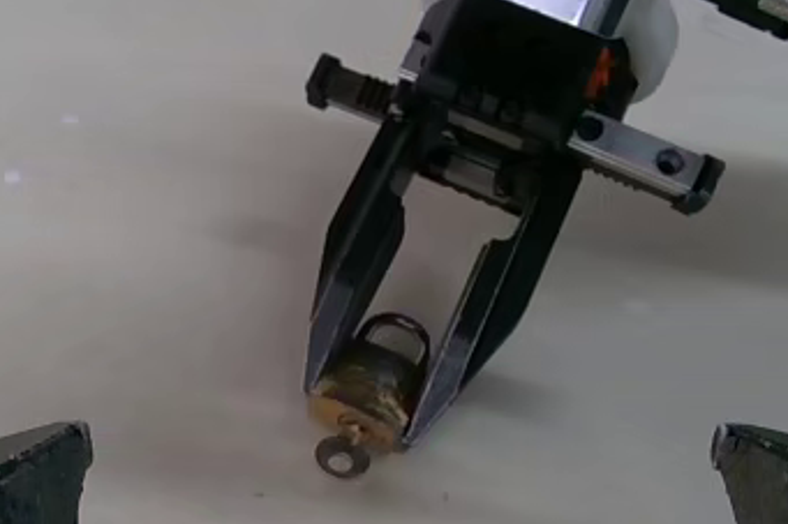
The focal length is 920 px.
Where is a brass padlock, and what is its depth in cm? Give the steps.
Pixel: (368, 393)
Opposite edges: (323, 377), (413, 413)
Size in the image = sqrt((413 - 323)^2 + (413 - 377)^2) = 97 px
Real size: about 2.2 cm
Distance from the camera = focal length * real size / size in the image = 920 * 2.2 / 97 = 20.9 cm
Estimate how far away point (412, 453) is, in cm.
20.5
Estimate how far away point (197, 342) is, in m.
0.219
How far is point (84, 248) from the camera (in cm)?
23.9
